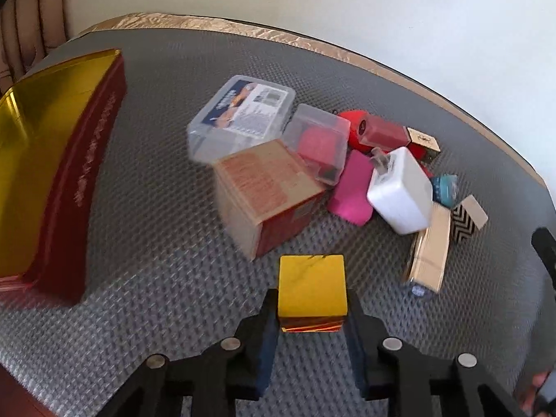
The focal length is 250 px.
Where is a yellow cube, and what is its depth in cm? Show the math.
Position in the image: (312, 287)
Edge pixels: (278, 294), (347, 293)
Size in the image = √((347 − 278)² + (294 − 293)²) = 69 px
Actual size ≈ 2.8 cm
Distance from the camera = focal length × actual size ÷ size in the image = 250 × 2.8 ÷ 69 = 10.1 cm
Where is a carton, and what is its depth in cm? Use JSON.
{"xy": [265, 187], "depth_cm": 12.4}
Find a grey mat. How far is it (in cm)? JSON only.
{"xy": [158, 256], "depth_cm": 13.2}
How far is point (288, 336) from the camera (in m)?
0.14
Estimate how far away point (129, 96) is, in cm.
18.0
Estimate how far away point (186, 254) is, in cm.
13.9
